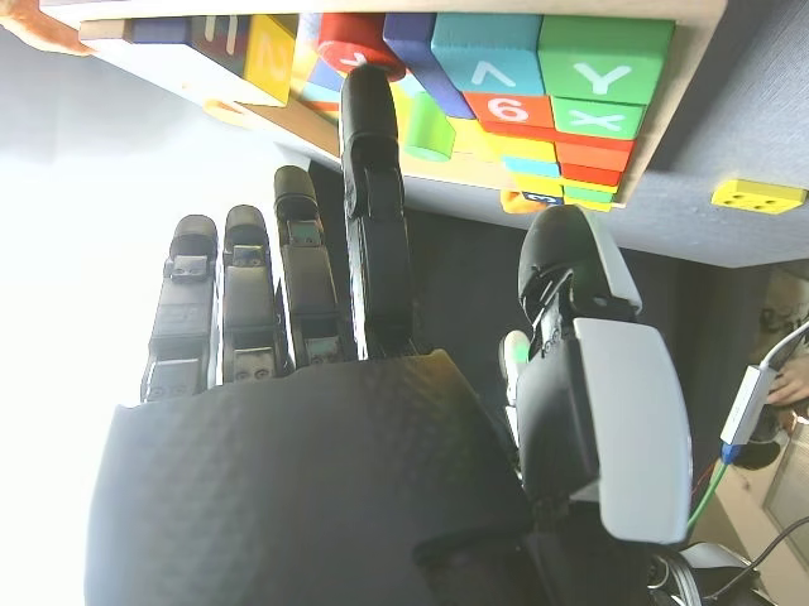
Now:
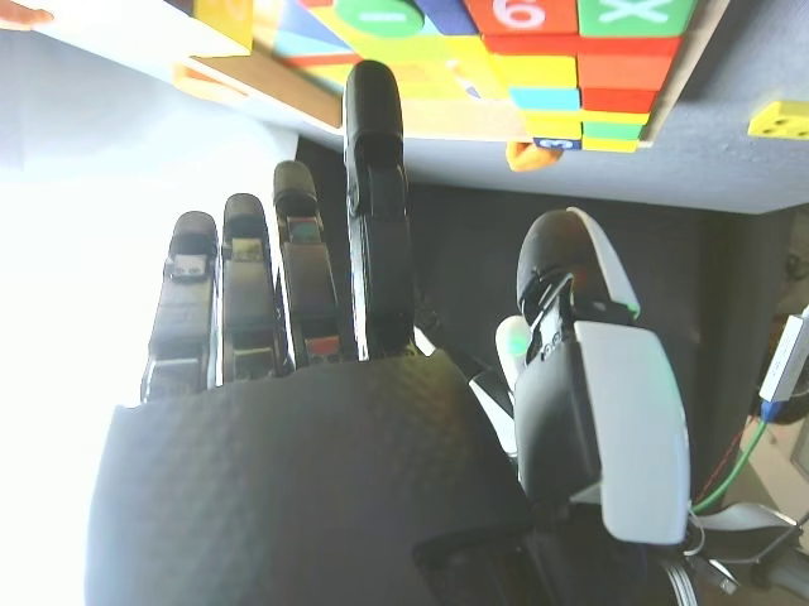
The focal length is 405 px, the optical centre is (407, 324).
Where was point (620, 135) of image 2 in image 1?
[595, 198]
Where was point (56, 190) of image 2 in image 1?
[79, 193]
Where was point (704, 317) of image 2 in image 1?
[681, 360]
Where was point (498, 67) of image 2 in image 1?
[492, 141]
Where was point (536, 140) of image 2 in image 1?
[525, 194]
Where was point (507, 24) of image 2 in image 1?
[499, 116]
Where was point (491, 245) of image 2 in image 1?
[482, 276]
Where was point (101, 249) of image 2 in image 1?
[115, 252]
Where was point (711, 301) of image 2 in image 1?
[687, 345]
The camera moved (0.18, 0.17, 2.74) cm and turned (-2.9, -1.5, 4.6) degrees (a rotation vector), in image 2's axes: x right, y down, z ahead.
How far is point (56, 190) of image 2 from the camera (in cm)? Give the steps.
Match in image 1: (79, 193)
Lens distortion: too large to triangulate
Depth by eye ≈ 33.7 cm
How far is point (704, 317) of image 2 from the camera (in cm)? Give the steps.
Match in image 1: (681, 360)
Lens distortion: too large to triangulate
Depth by eye ≈ 83.8 cm
